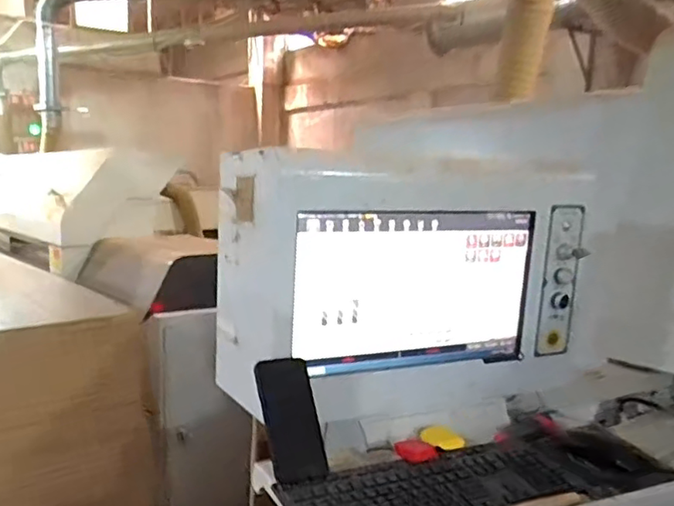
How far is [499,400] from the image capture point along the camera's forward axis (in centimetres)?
117.2

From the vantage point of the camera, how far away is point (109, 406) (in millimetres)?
2086

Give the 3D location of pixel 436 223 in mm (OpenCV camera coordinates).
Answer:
(151, -46, 1030)

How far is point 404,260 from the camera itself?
1.05m

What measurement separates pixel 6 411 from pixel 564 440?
1725 millimetres

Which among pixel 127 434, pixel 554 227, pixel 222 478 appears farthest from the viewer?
pixel 222 478

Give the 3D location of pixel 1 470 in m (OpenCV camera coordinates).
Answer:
(-1.148, 0.746, 1.897)

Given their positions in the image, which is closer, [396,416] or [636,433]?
[396,416]

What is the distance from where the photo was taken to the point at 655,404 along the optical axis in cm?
174.9

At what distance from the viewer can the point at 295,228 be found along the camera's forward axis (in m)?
0.88

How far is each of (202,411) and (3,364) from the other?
3.144 feet

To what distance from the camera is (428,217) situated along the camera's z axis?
1.03 m

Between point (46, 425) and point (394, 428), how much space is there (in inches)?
57.35

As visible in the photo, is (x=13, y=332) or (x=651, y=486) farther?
(x=13, y=332)

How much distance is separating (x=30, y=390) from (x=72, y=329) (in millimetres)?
254

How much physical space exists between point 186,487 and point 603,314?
185.8 centimetres

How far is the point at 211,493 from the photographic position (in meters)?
2.63

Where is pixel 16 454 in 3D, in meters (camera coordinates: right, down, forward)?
(-1.108, 0.698, 1.933)

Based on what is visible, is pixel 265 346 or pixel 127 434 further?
pixel 127 434

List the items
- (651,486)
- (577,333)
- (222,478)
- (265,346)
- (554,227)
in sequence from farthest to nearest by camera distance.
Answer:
(222,478)
(577,333)
(554,227)
(651,486)
(265,346)

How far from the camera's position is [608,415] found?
183.6cm

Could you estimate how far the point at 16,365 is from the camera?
1953 mm

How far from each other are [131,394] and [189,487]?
74.7 cm
